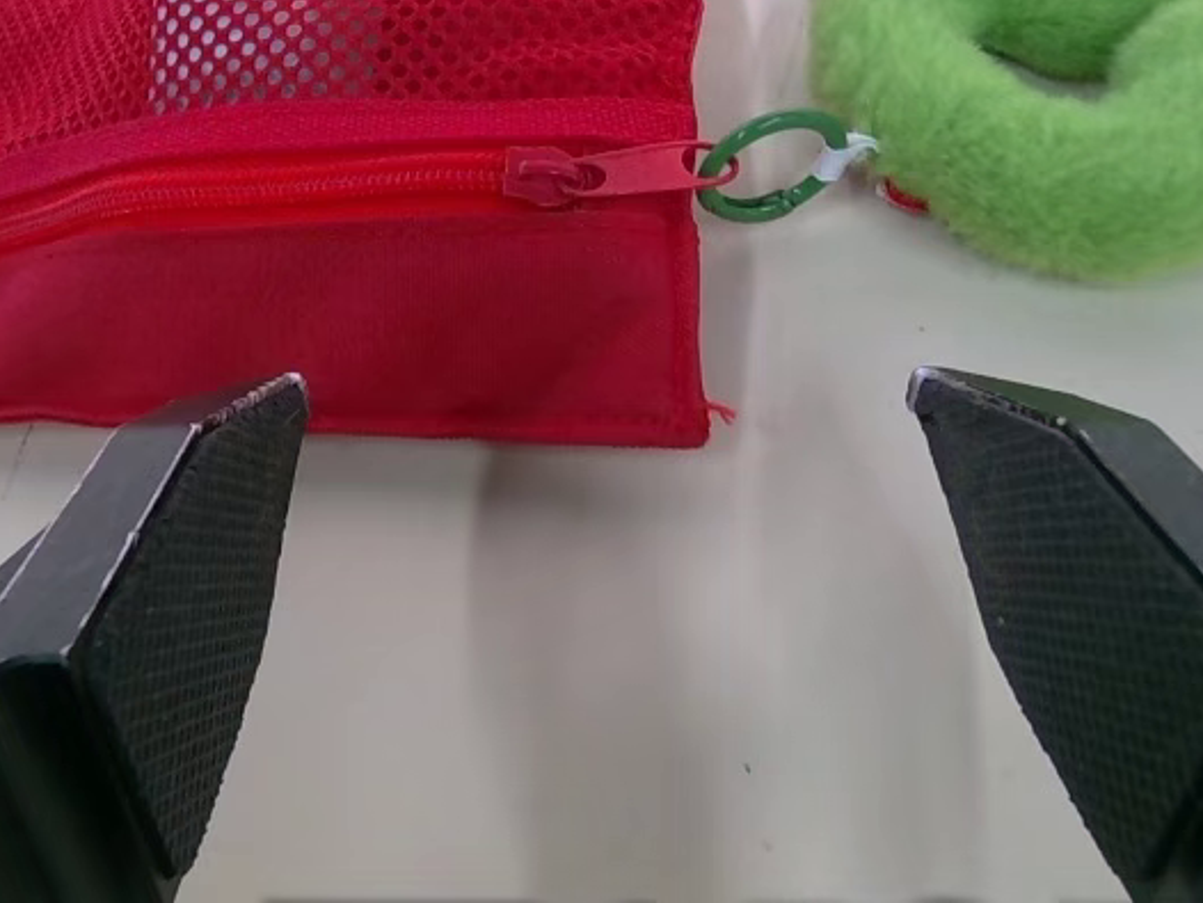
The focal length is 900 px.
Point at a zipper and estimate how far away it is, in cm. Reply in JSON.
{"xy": [213, 193], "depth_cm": 14.2}
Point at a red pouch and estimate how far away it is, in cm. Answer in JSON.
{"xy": [152, 124], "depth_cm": 15.1}
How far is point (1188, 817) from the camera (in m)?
0.06
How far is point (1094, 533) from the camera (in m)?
0.07
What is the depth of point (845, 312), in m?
0.13
